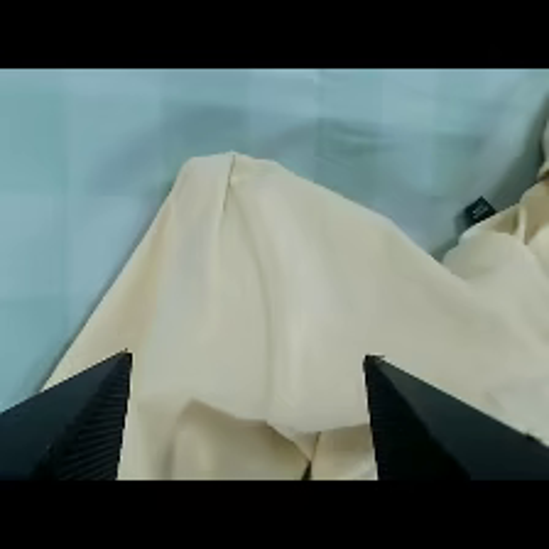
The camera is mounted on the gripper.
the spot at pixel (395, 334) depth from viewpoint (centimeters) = 33.0
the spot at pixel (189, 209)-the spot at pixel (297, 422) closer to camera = spot at pixel (189, 209)
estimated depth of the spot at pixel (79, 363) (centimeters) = 24.1
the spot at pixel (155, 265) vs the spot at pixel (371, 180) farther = spot at pixel (371, 180)
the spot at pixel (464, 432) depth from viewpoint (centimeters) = 8.5
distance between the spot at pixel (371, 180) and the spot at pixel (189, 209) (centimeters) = 10.2
